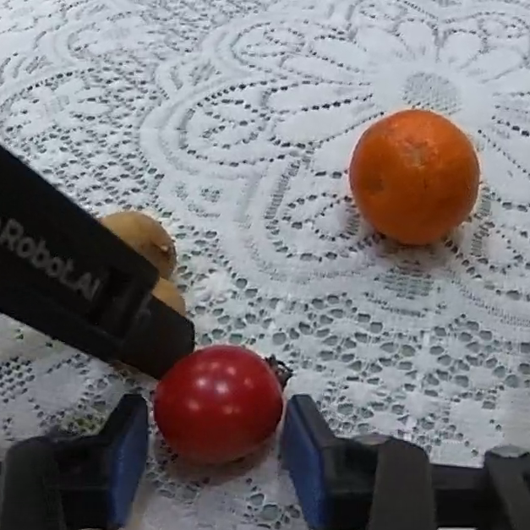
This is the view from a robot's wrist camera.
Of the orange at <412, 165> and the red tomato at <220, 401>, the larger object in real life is the orange.
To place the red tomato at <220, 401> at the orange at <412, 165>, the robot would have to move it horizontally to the right in the image.
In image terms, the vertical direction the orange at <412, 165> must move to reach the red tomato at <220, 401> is down.
